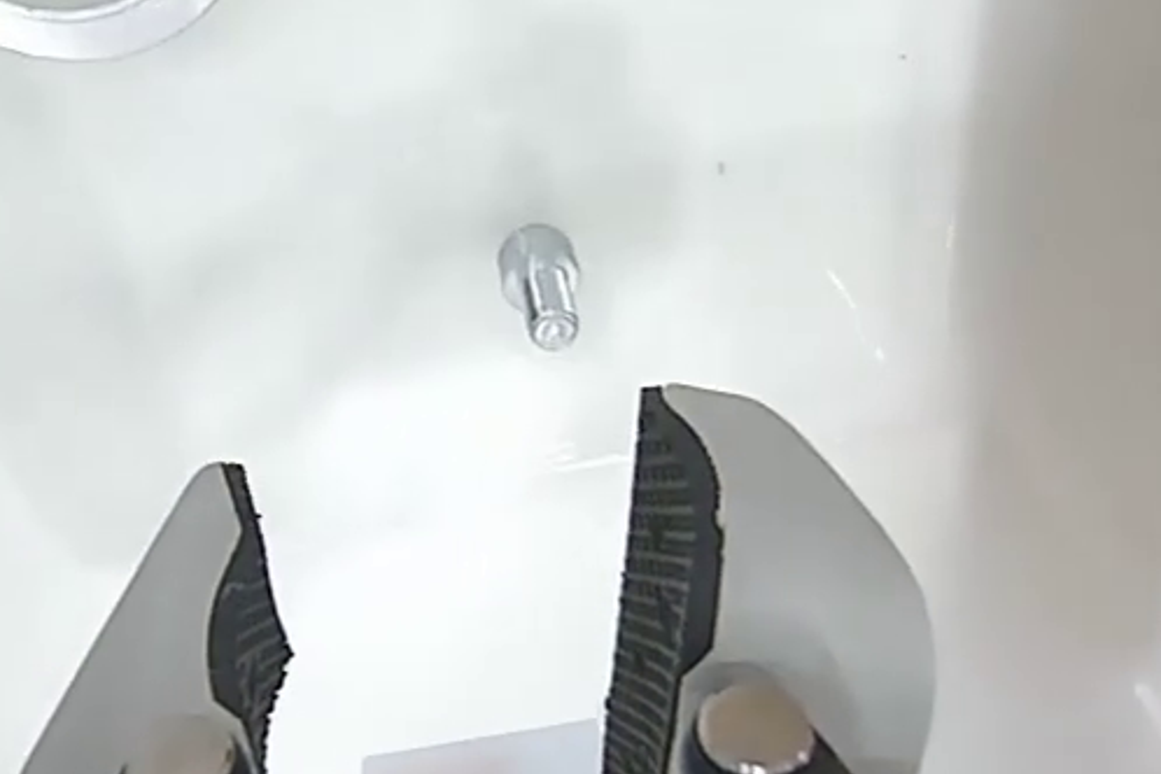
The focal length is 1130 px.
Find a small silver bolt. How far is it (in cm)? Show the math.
Pixel: (537, 285)
Edges: (538, 224), (538, 346)
Apparent size = 346 - 224 = 122 px
Real size: about 1.9 cm
Distance from the camera = focal length * real size / apparent size = 1130 * 1.9 / 122 = 17.6 cm
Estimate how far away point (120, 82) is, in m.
0.157
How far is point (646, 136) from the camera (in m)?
0.171
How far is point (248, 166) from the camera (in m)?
0.167
